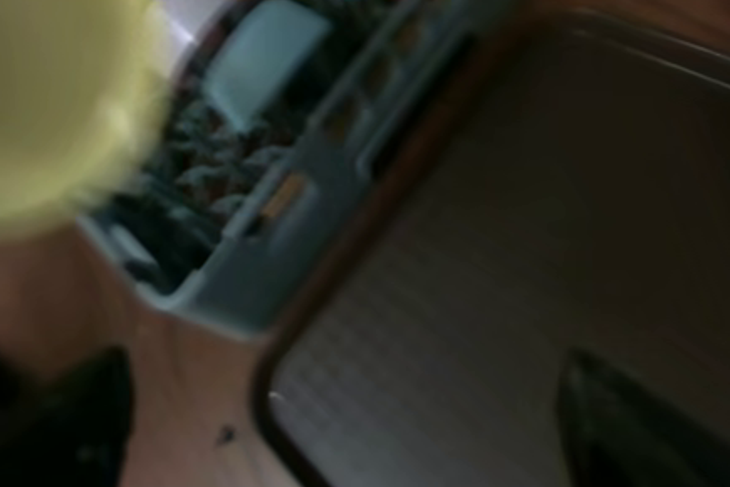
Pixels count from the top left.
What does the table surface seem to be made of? Wood, by the look of it
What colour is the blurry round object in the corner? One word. Yellow
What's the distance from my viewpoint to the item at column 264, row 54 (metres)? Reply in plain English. Approximately 0.392 m.
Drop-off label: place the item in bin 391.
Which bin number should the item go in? Bin 391
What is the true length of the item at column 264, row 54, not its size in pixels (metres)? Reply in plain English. I make the item at column 264, row 54 about 0.101 m.
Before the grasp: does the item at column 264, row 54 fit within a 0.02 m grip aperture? no
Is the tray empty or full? The visible part of the tray is empty.
